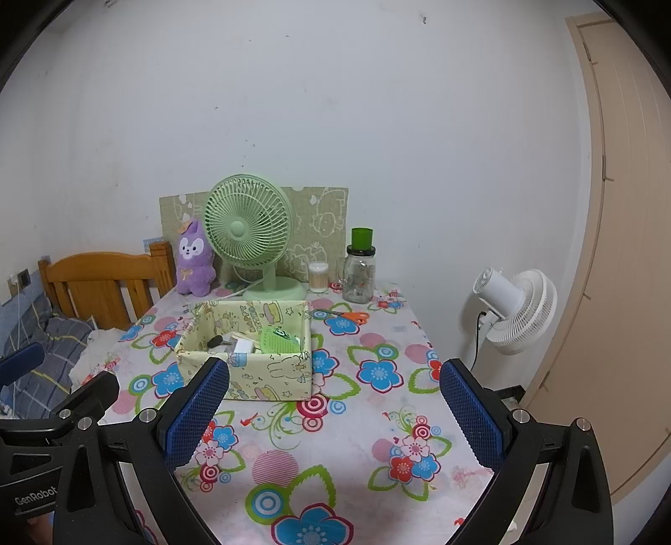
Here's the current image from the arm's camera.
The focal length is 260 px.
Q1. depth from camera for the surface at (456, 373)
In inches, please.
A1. 3.8 inches

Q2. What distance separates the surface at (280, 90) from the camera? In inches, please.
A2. 21.7 inches

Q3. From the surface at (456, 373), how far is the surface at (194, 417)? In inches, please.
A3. 4.1 inches

